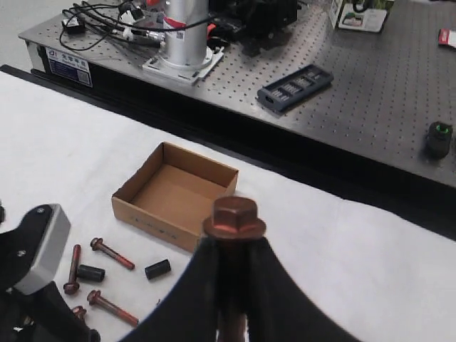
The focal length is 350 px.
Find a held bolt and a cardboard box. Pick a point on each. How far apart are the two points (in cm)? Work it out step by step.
Held bolt: at (234, 216), depth ≈ 9.9 cm
Cardboard box: at (153, 220), depth ≈ 52.6 cm
Offset across the image ≈ 14.4 cm
Depth offset = 52.6 - 9.9 = 42.7 cm
Total distance = √(offset across the image² + depth offset²) = √(14.4² + 42.7²) = 45.1 cm
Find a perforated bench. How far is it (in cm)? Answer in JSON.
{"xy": [370, 106], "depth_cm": 76.6}
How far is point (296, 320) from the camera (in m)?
0.07
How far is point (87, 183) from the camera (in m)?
0.62
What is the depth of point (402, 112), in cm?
76.5
